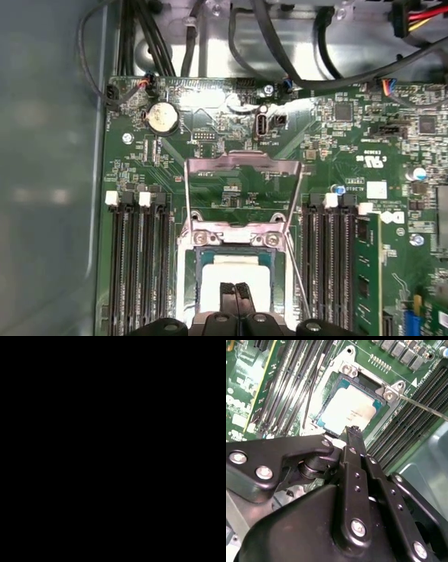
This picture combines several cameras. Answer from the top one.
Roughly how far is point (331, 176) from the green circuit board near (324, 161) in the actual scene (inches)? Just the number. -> 0.4
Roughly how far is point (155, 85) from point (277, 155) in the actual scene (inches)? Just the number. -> 3.7
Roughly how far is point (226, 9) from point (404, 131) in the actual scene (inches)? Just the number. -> 6.1
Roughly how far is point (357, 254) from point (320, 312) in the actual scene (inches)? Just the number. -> 1.8
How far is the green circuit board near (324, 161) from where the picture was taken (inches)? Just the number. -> 8.1
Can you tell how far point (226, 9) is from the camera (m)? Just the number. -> 0.225
